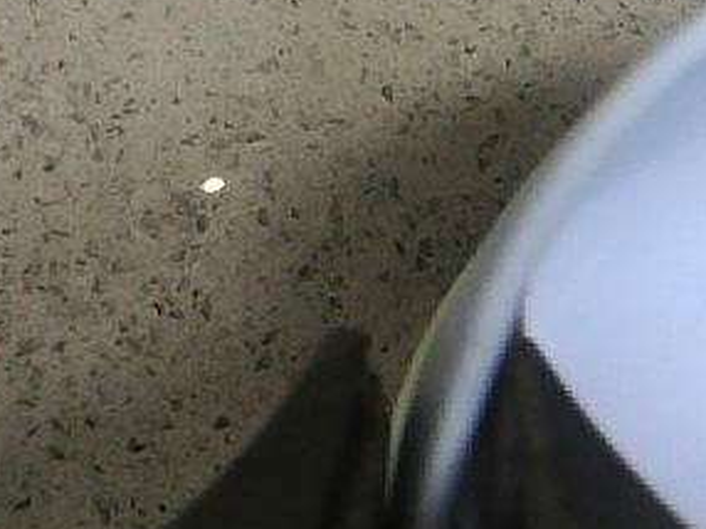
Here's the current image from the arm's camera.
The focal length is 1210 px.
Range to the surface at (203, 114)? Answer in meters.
0.220 meters
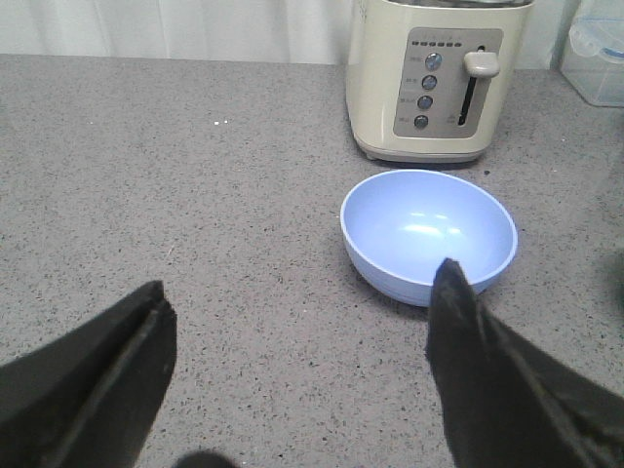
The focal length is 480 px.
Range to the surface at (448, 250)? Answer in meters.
0.411 meters
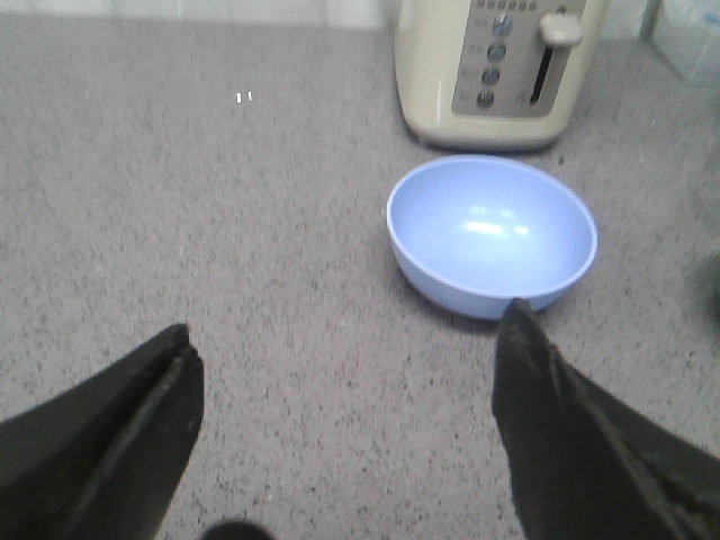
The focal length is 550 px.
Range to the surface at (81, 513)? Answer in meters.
0.071 meters
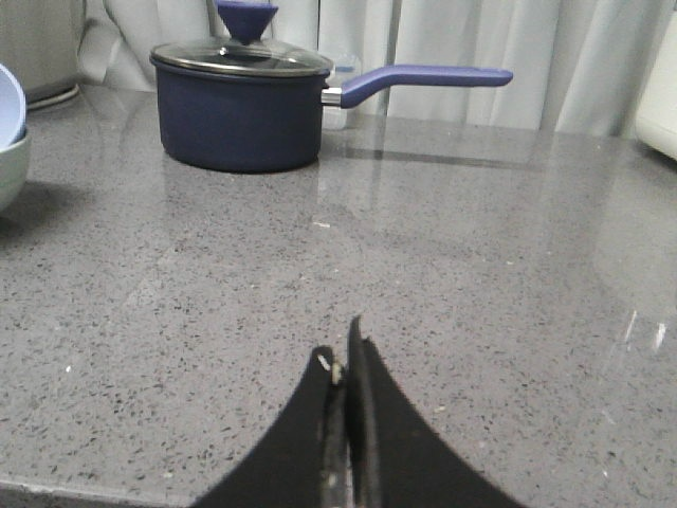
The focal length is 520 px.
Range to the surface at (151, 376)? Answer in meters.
0.229 meters
